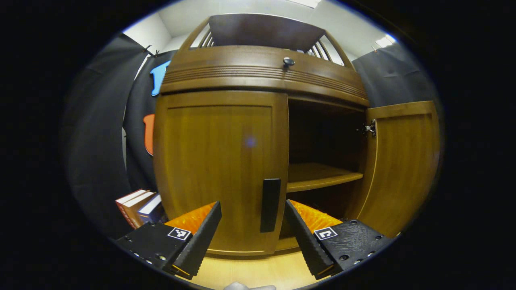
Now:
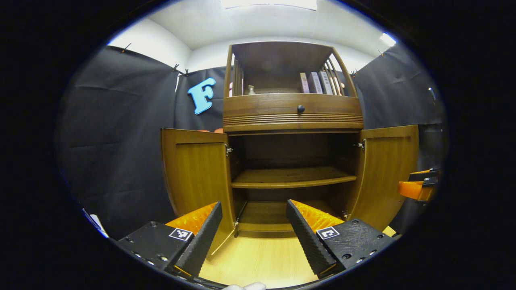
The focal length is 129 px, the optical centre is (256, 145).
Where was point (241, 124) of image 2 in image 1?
[190, 79]
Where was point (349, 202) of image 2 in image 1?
[350, 208]
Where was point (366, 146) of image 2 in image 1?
[377, 129]
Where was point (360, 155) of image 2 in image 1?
[368, 143]
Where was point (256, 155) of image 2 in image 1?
hidden
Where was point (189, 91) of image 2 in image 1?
[152, 71]
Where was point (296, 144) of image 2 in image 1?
hidden
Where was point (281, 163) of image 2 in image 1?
hidden
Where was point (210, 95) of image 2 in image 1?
hidden
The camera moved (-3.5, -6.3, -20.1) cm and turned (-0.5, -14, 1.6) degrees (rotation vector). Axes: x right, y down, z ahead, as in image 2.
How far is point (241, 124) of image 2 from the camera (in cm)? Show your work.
In image 1: (190, 79)
Lens distortion: too large to triangulate
Estimated depth ≈ 41.8 cm
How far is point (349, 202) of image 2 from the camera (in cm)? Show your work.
In image 1: (350, 208)
Lens distortion: too large to triangulate
Estimated depth ≈ 41.1 cm
